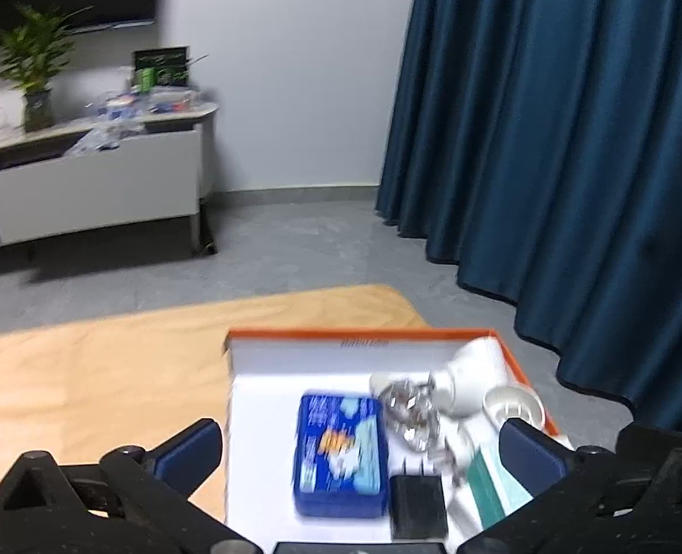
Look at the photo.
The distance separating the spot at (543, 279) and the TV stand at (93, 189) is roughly 1209 millimetres.
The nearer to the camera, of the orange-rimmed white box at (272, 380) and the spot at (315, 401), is the spot at (315, 401).
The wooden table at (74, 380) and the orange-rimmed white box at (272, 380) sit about 178 millimetres from each other.
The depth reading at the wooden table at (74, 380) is 317 millimetres.
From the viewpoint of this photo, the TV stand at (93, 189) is 987 millimetres away.
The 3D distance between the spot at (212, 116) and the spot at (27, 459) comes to 1334 millimetres.
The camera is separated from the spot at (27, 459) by 74 millimetres.
